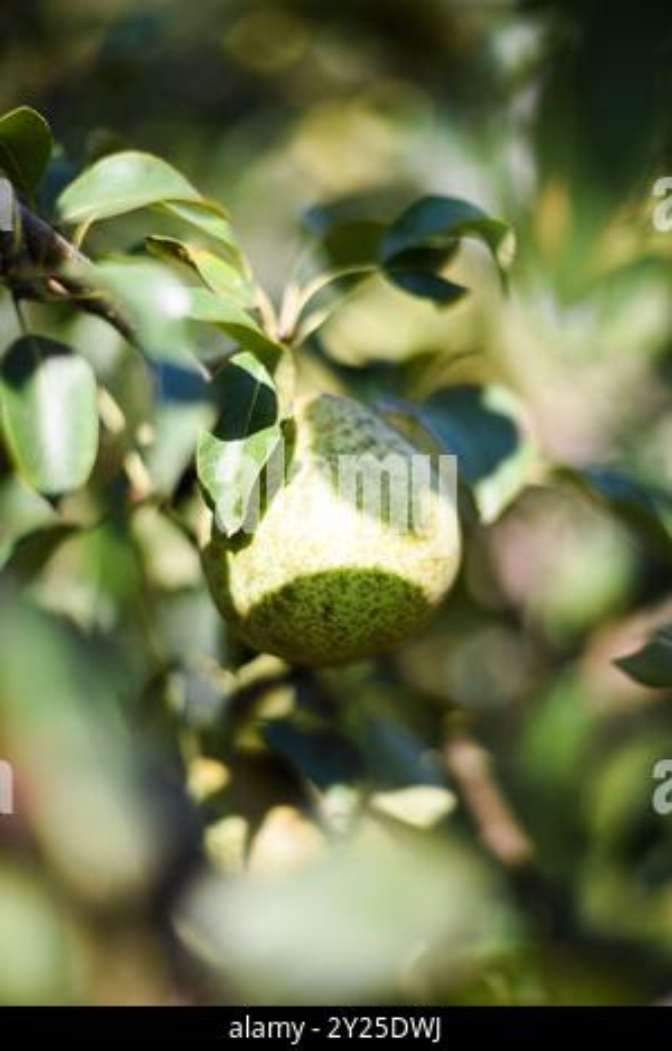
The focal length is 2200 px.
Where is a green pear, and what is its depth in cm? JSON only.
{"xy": [339, 543], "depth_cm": 59.9}
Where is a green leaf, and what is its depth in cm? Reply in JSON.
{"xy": [238, 440], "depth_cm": 56.8}
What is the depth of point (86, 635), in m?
0.760
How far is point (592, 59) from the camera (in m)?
0.661
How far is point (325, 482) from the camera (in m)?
0.604
